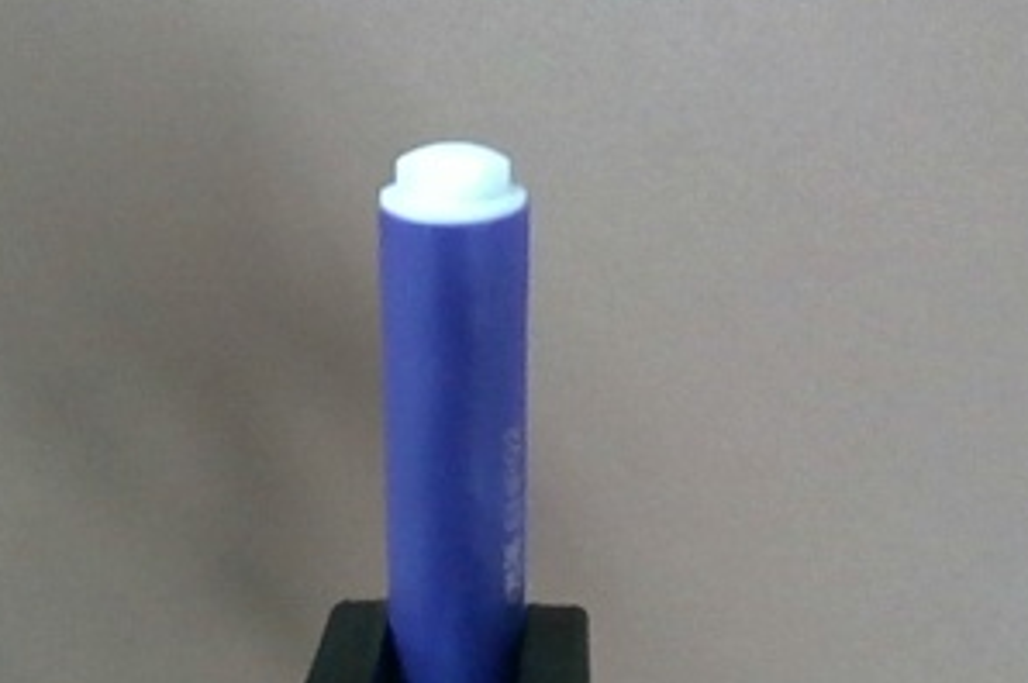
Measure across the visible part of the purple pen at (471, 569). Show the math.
Actual size ≈ 1.5 cm
Endpoints: (388, 569), (526, 569)
Size in the image = 526 − 388 = 138 px
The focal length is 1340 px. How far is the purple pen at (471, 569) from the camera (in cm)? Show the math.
Distance from the camera = focal length × actual size ÷ size in the image = 1340 × 1.5 ÷ 138 = 14.6 cm
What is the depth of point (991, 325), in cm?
33.8
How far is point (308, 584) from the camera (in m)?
0.33
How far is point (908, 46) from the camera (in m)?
0.32
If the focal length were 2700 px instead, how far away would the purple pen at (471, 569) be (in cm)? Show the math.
Distance from the camera = focal length × actual size ÷ size in the image = 2700 × 1.5 ÷ 138 = 29.3 cm
